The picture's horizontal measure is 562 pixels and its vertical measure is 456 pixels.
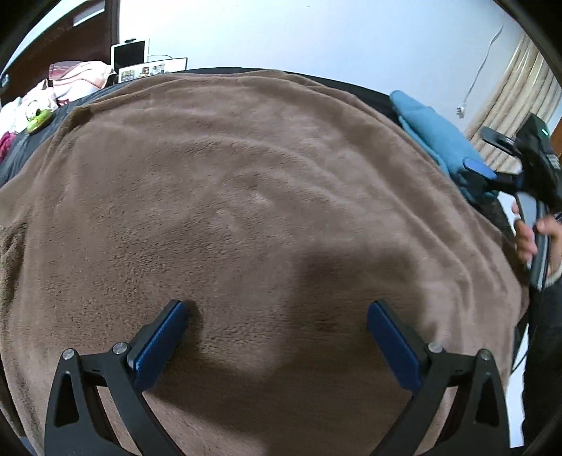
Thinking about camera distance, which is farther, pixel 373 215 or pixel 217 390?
pixel 373 215

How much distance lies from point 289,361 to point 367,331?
2.15 inches

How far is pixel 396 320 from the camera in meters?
0.085

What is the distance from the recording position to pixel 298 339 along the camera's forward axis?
0.373ft

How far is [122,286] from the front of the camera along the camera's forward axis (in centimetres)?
10.7

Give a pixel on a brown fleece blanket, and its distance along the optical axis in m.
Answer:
[245, 175], 0.168 m

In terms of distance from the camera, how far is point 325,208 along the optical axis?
166mm

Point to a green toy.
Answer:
(38, 121)

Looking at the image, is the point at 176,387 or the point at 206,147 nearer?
the point at 176,387

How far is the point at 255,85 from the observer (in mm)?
260

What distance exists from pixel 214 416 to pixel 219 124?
0.806 feet

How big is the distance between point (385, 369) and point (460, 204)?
21.1cm

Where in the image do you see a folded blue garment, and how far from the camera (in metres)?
(432, 129), 0.302 metres

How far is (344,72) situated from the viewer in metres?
0.730

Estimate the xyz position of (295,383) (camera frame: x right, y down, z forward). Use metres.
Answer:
(0.010, 0.080, 0.100)

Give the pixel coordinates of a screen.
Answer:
[129, 54]

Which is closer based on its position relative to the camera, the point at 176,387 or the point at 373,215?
the point at 176,387

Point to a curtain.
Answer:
(519,87)

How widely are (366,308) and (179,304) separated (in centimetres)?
11.5

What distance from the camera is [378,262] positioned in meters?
0.151

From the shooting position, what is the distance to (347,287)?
13.6cm

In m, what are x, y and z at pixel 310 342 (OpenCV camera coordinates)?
(0.019, 0.060, 0.114)
